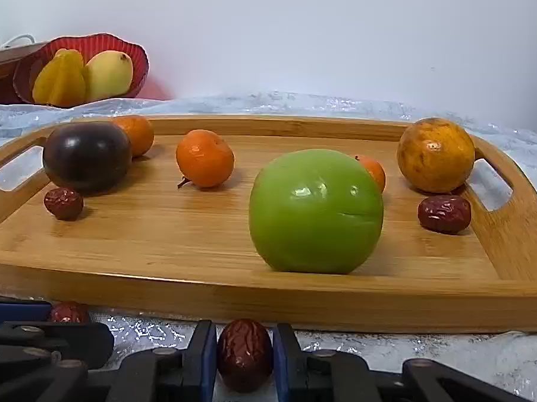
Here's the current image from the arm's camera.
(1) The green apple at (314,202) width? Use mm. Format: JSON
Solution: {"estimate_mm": 55}
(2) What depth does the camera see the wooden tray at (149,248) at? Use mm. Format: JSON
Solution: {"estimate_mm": 227}
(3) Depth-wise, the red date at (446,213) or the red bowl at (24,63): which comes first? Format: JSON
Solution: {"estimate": "red date"}
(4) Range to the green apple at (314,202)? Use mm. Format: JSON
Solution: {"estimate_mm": 167}
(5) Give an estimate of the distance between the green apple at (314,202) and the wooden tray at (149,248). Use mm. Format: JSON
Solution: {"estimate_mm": 99}
